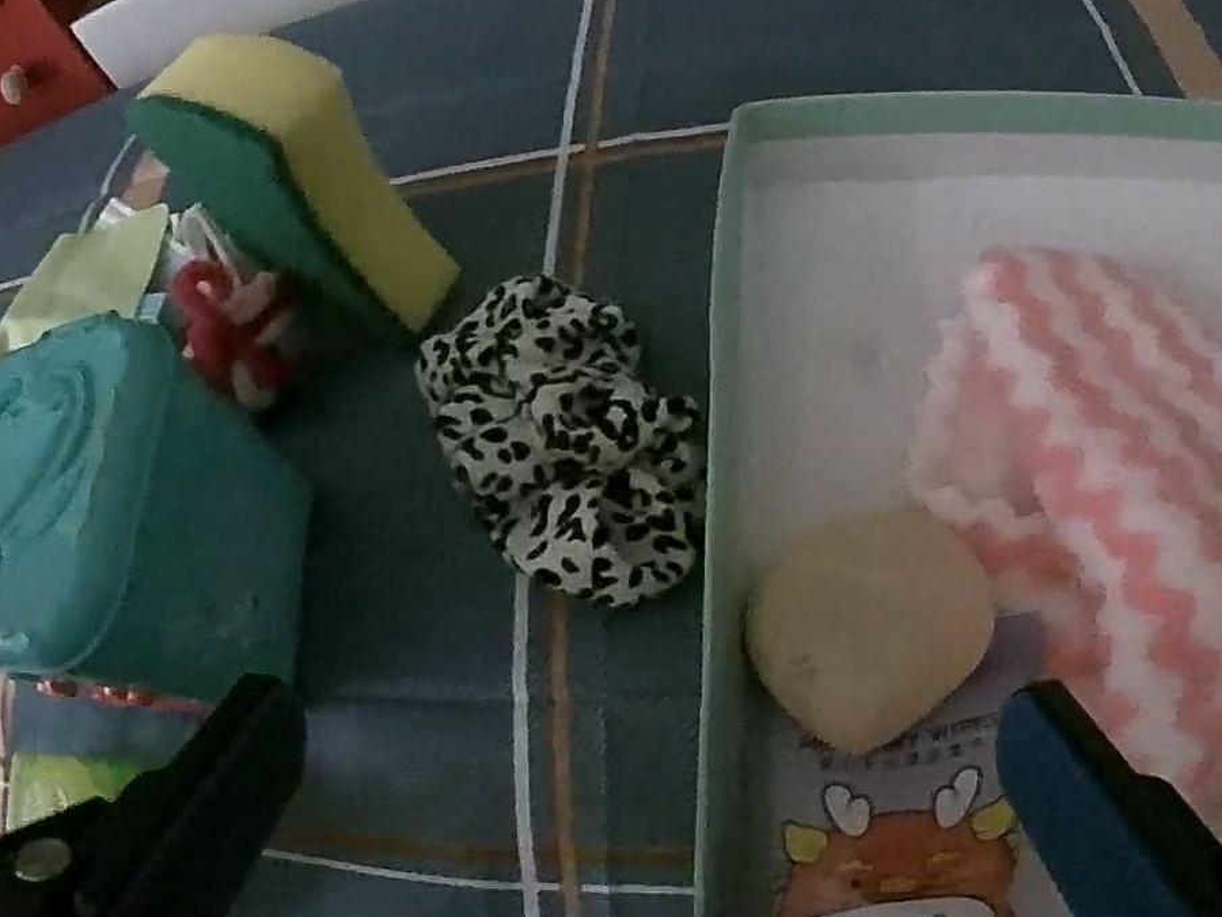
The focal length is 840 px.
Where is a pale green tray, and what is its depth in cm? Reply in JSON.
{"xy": [1119, 120], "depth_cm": 20.2}
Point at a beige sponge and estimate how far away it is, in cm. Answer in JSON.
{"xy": [868, 629], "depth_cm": 15.2}
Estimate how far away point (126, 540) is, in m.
0.140
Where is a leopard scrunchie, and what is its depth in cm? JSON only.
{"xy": [576, 432], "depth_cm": 17.3}
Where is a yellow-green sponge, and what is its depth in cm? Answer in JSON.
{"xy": [298, 167], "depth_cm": 17.5}
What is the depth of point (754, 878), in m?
0.137
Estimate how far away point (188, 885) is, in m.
0.069
